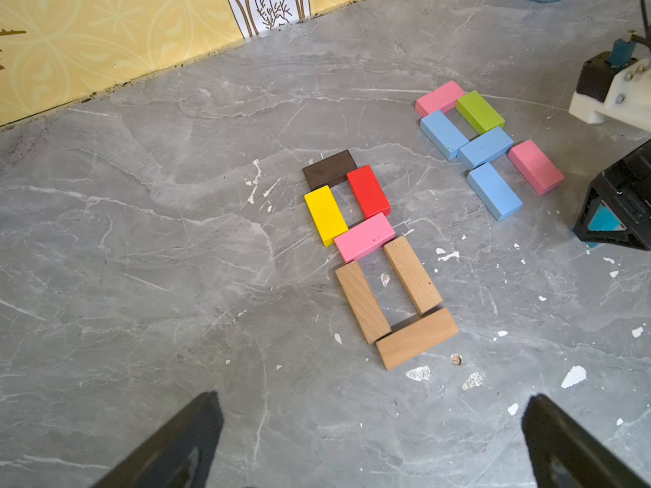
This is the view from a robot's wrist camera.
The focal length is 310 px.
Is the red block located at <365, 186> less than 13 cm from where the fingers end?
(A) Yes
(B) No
(B) No
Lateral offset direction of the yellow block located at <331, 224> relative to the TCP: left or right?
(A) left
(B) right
(A) left
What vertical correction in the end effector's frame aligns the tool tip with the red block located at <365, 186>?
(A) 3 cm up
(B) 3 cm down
(B) 3 cm down
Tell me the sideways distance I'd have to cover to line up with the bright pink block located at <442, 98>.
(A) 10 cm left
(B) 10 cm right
(B) 10 cm right
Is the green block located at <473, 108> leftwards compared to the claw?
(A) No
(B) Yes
(A) No
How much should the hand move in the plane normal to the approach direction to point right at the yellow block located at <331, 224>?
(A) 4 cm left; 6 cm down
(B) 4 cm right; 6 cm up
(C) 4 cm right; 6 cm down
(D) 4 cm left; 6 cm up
(A) 4 cm left; 6 cm down
